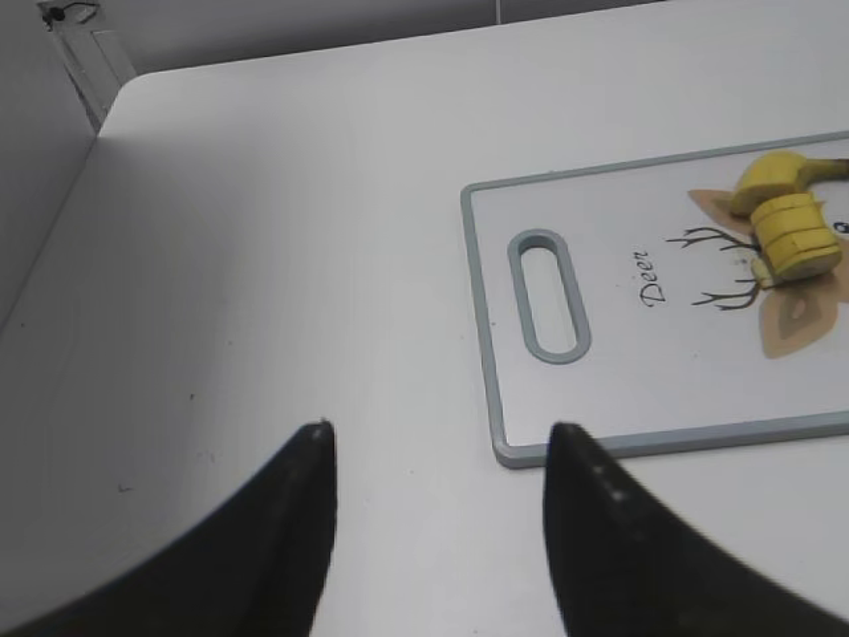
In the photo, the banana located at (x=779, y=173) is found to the right of the gripper.
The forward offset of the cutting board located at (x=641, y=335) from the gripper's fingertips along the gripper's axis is 26 cm.
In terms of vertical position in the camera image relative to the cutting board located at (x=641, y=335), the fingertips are further down.
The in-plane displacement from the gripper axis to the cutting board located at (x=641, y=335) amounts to 12 cm to the right and 8 cm down.
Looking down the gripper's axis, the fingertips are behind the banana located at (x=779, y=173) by 32 cm.
